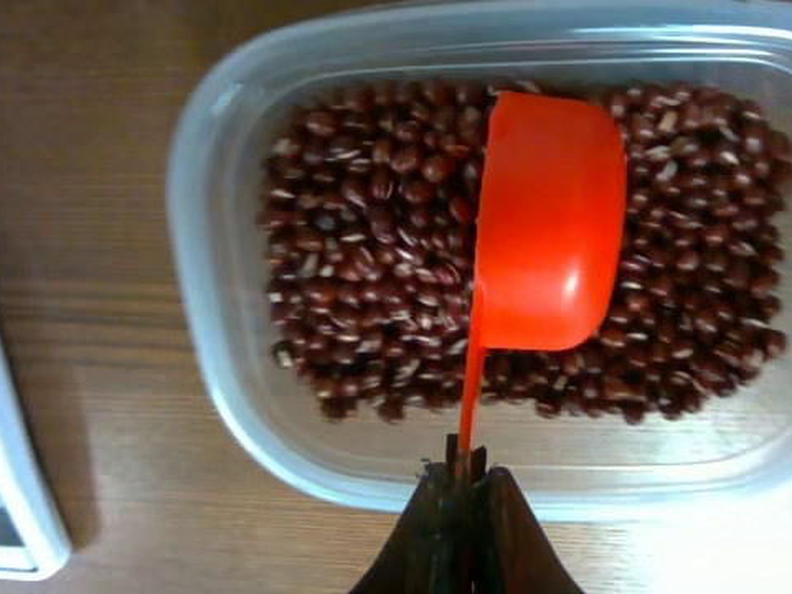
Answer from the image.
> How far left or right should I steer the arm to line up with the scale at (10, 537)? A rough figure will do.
left by 20 cm
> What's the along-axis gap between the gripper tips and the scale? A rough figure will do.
9 cm
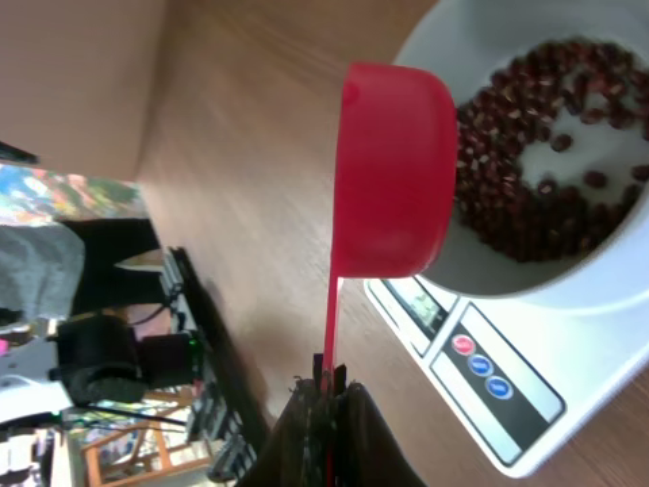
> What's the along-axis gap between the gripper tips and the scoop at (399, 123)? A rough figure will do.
3 cm
